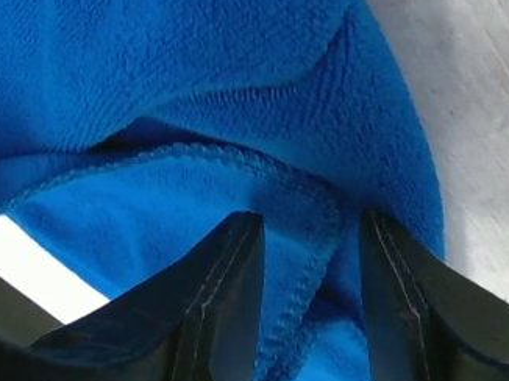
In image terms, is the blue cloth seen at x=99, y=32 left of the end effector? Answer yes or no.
Yes.
